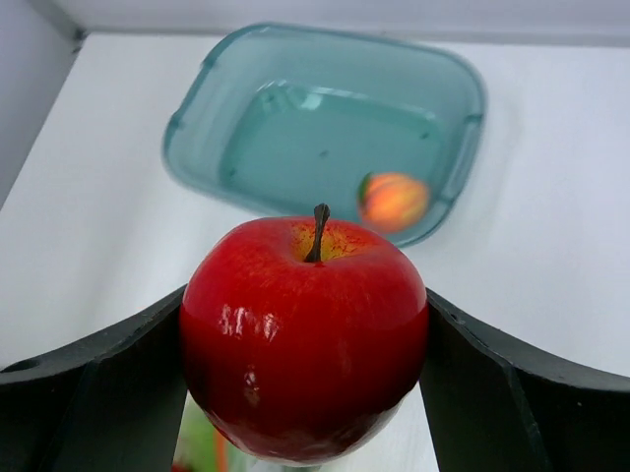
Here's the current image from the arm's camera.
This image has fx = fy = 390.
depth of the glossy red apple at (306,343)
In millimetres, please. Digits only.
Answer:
90
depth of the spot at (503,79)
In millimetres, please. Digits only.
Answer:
498
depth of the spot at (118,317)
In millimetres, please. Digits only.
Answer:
514
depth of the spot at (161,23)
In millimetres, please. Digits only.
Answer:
671
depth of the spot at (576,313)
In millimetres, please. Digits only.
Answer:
395
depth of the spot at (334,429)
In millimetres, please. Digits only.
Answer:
95
